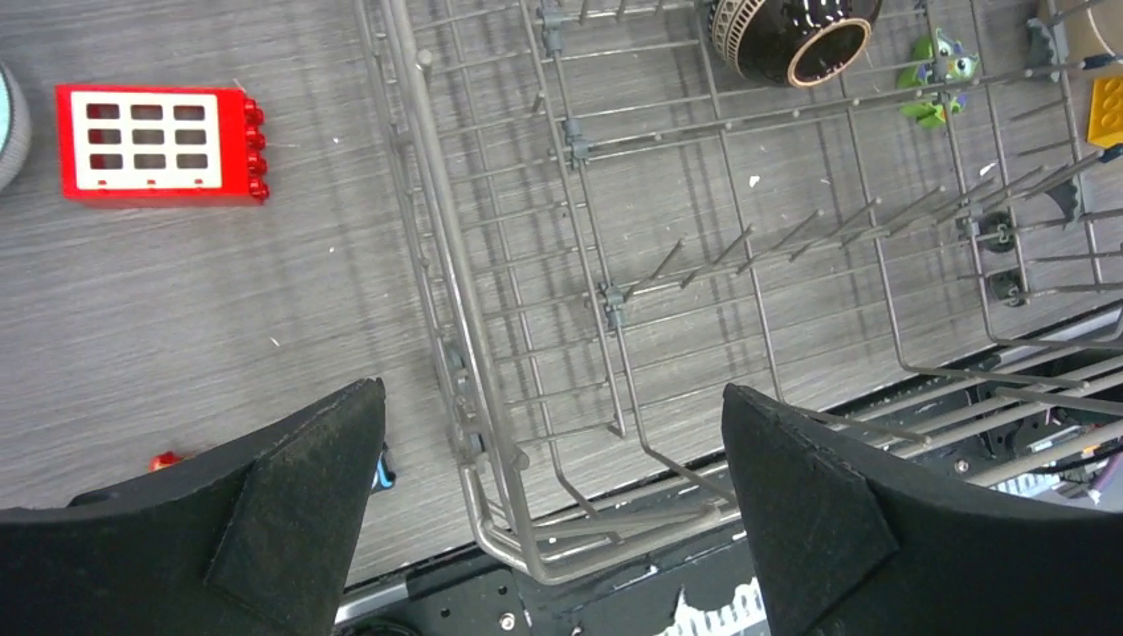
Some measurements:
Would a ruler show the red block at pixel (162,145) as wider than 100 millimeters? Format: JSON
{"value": false}

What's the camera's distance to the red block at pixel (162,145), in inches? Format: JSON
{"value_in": 12.8}

